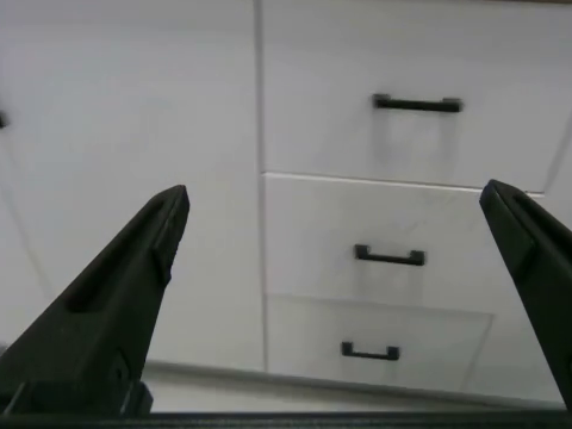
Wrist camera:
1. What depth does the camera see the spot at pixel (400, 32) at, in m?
0.422 metres
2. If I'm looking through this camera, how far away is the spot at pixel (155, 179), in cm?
55.1 centimetres
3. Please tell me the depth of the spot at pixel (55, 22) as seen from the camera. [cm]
46.3 centimetres
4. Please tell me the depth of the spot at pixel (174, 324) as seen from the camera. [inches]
27.5 inches
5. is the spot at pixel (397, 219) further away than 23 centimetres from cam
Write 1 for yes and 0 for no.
1
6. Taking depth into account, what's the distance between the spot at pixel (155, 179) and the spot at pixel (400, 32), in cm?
36.5 centimetres
